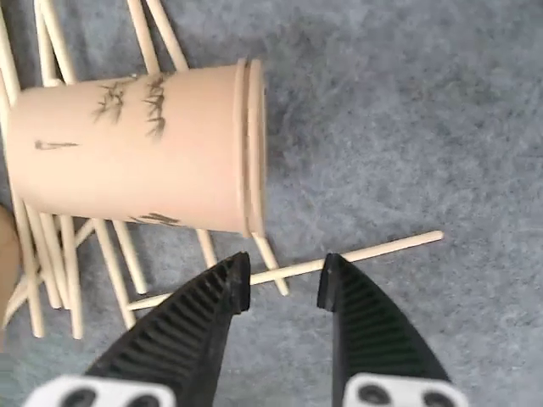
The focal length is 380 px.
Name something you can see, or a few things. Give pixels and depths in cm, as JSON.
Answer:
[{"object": "paper cup", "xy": [136, 148], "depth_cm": 13.9}]

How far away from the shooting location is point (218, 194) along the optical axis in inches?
5.53

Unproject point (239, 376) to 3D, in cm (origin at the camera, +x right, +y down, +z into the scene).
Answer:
(-2.8, 11.9, 26.5)

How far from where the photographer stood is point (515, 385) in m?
0.269

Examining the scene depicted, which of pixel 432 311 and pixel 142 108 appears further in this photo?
pixel 432 311

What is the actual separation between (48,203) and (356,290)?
133mm

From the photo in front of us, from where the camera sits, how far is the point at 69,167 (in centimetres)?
14.8

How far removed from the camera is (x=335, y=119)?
0.199m

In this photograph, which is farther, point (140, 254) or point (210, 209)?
point (140, 254)

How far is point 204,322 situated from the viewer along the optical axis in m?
0.097

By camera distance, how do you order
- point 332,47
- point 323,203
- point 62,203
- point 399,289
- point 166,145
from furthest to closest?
point 399,289, point 323,203, point 332,47, point 62,203, point 166,145

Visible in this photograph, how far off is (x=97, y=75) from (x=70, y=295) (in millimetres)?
126

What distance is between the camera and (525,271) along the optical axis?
9.21 inches

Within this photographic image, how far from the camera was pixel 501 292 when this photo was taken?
240 millimetres

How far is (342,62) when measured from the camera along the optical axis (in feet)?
0.619

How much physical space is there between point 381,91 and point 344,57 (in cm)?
2.5

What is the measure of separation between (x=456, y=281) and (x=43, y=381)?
0.937ft

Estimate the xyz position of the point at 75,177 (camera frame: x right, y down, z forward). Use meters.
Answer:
(-0.079, -0.010, 0.149)
